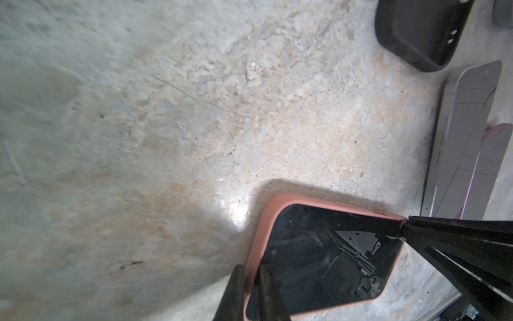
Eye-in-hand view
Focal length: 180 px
Query: Looking at the image, how far left or right of the fingertips is the black case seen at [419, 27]? A rough figure will do. Use a full sentence.
Result: I need to move sideways to line up with the black case, and the move is 4 inches to the right.
Query: How far ahead of the fingertips, along the gripper's axis, is the black case? A rough figure will do. Use a full sentence.
Result: Ignoring sideways offset, the black case is ahead of the fingertips along the gripper's axis by 3 inches.
